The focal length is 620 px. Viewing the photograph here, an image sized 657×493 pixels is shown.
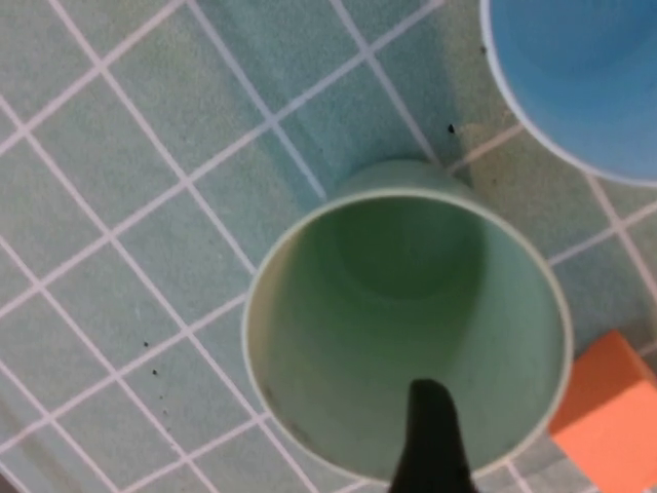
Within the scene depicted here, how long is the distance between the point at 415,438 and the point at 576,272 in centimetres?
13.9

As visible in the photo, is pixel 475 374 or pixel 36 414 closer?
pixel 475 374

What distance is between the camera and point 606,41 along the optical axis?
18.6 cm

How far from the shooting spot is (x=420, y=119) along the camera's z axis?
197 mm

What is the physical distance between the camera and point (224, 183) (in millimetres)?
208

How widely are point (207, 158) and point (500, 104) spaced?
9.6 centimetres

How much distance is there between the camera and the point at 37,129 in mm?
210

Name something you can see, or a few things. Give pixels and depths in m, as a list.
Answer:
- green cup (389, 308): 0.221 m

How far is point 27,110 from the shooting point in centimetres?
20.8

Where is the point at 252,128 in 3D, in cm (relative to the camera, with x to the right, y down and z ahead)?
(-2.2, -4.1, 20.1)

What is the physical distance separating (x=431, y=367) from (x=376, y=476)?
4.7cm

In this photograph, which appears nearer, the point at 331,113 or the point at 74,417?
the point at 331,113

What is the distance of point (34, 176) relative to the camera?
216 millimetres

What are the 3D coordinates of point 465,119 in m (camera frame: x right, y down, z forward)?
(0.046, -0.042, 0.196)

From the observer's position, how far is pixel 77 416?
0.25 m

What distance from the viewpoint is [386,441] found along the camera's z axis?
0.17 metres

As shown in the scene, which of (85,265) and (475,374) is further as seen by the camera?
(85,265)

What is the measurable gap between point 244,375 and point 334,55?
124 millimetres
